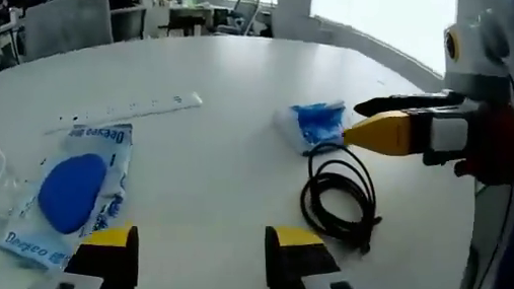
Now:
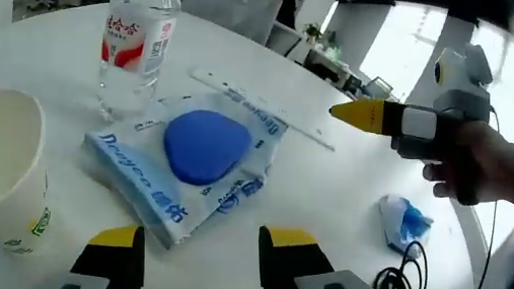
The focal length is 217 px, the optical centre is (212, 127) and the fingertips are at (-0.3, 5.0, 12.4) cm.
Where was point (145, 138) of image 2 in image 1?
[31, 218]
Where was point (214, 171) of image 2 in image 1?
[84, 211]
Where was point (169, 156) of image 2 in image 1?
[51, 221]
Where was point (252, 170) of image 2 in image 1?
[111, 190]
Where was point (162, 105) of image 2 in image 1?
[29, 184]
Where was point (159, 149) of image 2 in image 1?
[44, 220]
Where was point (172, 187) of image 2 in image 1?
[62, 243]
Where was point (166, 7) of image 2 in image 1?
out of view
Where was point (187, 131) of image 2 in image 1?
[53, 192]
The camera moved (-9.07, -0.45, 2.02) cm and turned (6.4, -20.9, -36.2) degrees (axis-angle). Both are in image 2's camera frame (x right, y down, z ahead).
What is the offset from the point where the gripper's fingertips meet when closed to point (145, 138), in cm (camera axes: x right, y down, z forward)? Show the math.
In image 1: (31, 218)
Lens distortion: too large to triangulate
Estimated depth: about 19.4 cm
Right of the camera: about -6.2 cm
Down from the camera: about 1.0 cm
Offset = (right, down, depth) - fingertips = (-6.2, 1.0, 19.4) - (-0.3, 5.0, 12.4) = (-5.9, -4.0, 7.0) cm
If I closed now, would that point be between the fingertips? no
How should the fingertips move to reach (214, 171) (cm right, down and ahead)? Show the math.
In image 1: (84, 211)
Lens distortion: too large to triangulate
Estimated depth: about 18.4 cm
Right of the camera = (x - centre x) * depth / focal length = (214 - 212) * 18.4 / 217 = 0.2 cm
Down from the camera = (y - centre y) * depth / focal length = (171 - 127) * 18.4 / 217 = 3.7 cm
Offset = (right, down, depth) - fingertips = (0.2, 3.7, 18.4) - (-0.3, 5.0, 12.4) = (0.5, -1.3, 6.0) cm
If I closed now, would that point be between the fingertips? no
